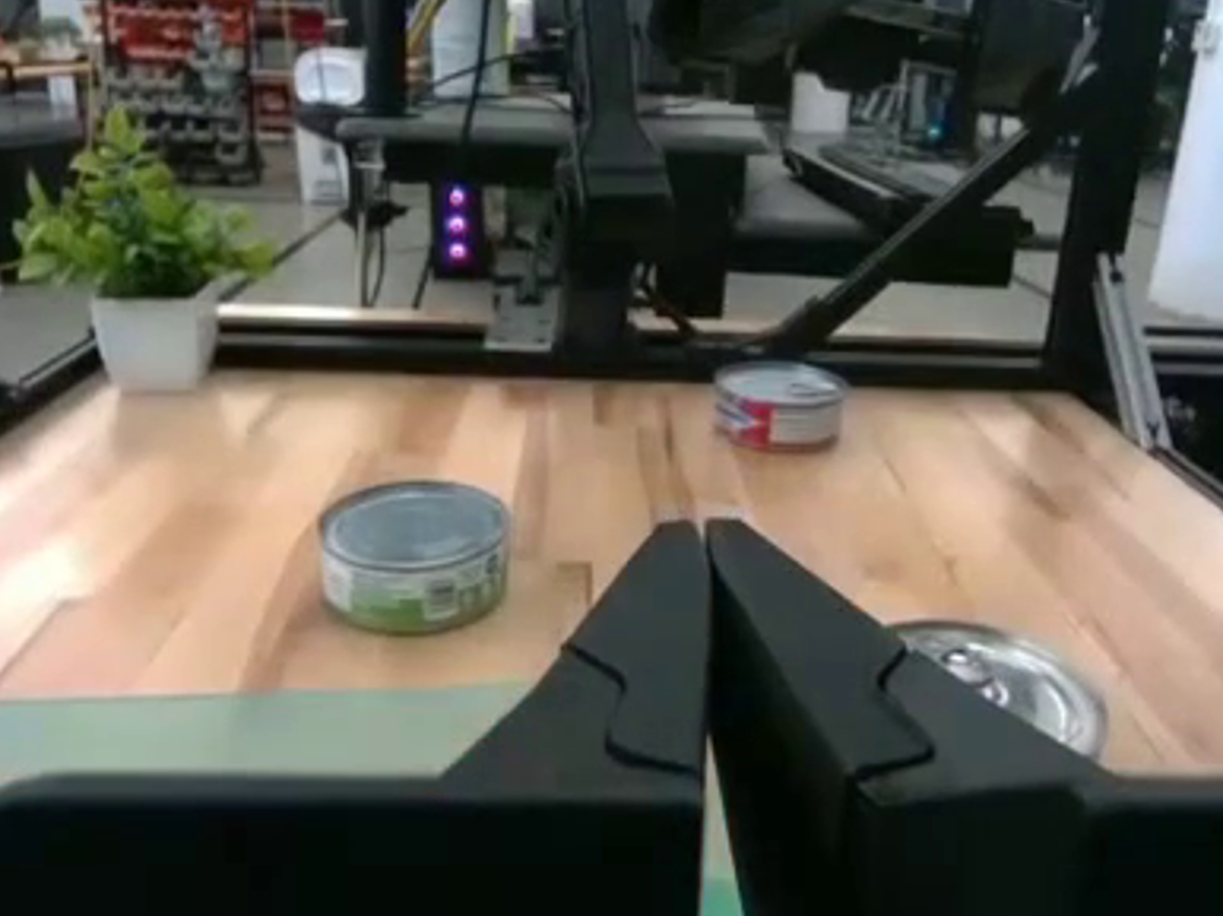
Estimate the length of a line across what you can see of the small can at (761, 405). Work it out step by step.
Real size ~ 7.7 cm
Edges: (717, 405), (841, 405)
Apparent size = 841 - 717 = 124 px
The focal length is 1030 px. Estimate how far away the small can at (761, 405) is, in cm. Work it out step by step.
Depth = focal length * real size / apparent size = 1030 * 7.7 / 124 = 64.0 cm
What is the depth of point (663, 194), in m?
0.724
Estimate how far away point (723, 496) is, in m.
0.577
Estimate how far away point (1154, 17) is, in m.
0.685
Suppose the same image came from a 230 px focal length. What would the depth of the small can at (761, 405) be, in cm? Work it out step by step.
Depth = focal length * real size / apparent size = 230 * 7.7 / 124 = 14.3 cm
